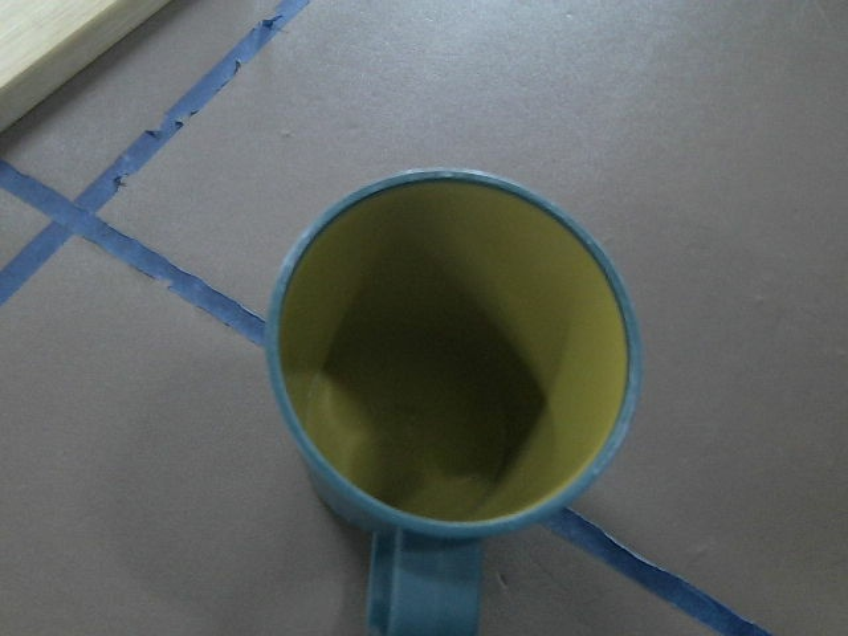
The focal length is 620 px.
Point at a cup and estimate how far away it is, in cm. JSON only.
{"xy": [452, 338], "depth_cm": 21.7}
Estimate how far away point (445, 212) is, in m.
0.161
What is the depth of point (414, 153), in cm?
26.9
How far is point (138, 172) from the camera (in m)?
0.244
